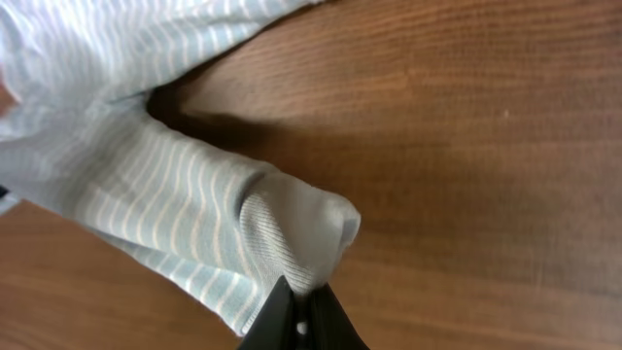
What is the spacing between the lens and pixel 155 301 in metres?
0.270

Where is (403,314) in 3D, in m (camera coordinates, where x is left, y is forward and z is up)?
(-0.054, 0.178, -0.080)

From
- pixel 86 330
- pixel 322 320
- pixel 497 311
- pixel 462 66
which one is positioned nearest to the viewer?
pixel 322 320

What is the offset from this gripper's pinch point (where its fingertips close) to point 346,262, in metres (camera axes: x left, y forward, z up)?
(-0.023, 0.089, -0.017)

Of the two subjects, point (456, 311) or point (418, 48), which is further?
point (456, 311)

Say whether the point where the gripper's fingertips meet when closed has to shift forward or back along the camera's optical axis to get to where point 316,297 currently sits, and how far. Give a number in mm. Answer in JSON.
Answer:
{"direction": "back", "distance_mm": 20}

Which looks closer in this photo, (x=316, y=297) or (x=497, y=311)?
(x=316, y=297)

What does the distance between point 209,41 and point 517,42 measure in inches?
5.97

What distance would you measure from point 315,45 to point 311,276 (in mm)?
119

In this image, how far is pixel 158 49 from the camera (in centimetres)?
19.2

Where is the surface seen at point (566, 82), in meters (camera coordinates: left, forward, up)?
(-0.102, 0.123, 0.036)

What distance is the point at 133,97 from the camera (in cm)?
21.3

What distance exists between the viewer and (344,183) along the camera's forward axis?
17.2cm

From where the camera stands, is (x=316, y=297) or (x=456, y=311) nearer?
(x=316, y=297)

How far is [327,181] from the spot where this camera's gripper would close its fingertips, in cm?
8.7

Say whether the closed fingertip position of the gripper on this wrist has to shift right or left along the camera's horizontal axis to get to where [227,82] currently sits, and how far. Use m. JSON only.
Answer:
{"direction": "left", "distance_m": 0.047}

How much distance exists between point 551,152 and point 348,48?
3.94 inches

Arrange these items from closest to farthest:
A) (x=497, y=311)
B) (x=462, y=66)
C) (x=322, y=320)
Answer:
(x=322, y=320)
(x=462, y=66)
(x=497, y=311)

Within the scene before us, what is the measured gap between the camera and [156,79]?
0.654ft

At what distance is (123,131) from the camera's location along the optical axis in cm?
21.4

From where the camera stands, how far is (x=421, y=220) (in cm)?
16.0

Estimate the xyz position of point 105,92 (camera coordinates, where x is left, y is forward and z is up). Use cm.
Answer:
(14.0, 21.6, 5.6)

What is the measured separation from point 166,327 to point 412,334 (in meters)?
0.210

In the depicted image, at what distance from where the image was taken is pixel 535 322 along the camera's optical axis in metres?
0.150

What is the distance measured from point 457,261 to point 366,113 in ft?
0.286

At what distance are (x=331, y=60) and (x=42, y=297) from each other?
423mm

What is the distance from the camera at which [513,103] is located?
5.20 inches
